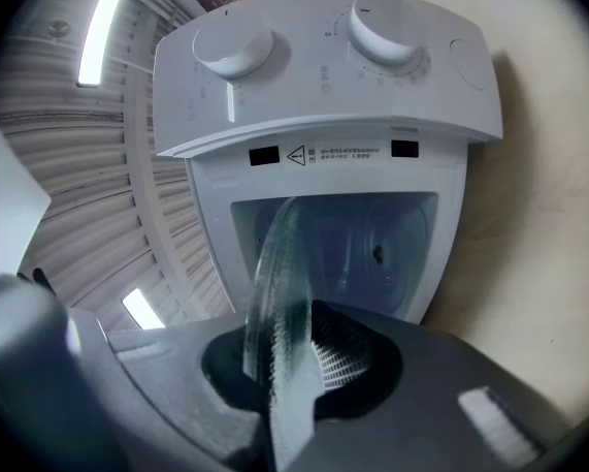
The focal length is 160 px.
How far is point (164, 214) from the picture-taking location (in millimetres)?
1696

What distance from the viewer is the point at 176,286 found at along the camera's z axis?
168.2 centimetres

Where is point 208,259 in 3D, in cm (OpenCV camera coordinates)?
(-149.1, 42.1, 255.1)

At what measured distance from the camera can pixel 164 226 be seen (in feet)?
4.79

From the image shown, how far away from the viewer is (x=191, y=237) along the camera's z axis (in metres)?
2.17

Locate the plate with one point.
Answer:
(270, 277)

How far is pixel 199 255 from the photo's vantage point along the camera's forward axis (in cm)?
233.7

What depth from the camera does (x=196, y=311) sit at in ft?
6.07

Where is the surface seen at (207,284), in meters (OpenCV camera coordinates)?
(-1.485, 0.836, 2.466)

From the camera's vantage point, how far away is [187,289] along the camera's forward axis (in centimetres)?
173.1

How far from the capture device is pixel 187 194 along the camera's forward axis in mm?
2066

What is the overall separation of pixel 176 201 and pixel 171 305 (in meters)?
1.39

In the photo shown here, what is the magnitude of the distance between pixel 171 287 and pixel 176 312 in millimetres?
382
